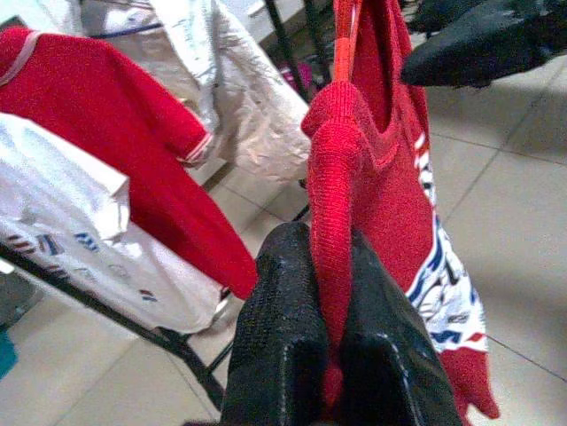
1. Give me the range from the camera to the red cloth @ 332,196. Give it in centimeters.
I'd say 6.7 cm.
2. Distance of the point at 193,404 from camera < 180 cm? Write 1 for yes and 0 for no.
1
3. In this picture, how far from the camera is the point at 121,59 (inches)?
Roughly 19.3 in from the viewpoint.
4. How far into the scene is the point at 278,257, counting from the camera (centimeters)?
Looks like 6.9 cm.
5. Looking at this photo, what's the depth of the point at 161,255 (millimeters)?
695 mm.
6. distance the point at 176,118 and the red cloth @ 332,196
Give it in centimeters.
That's roughly 52.8 cm.
